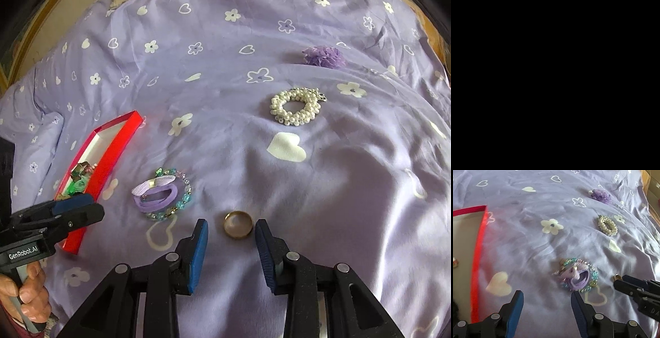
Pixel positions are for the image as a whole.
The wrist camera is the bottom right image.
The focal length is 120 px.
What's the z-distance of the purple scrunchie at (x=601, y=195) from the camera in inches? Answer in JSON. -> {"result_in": 14.1}
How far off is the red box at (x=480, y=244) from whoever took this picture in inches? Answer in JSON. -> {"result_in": 6.4}
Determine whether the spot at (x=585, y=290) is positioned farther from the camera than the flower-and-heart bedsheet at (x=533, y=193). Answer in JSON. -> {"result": false}
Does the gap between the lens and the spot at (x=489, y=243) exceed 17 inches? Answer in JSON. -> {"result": false}
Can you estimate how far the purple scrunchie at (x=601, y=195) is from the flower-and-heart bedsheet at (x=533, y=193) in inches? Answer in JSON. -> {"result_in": 9.1}
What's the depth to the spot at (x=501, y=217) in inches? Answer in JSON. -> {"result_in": 8.9}
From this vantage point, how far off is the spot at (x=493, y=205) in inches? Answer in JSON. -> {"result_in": 9.3}
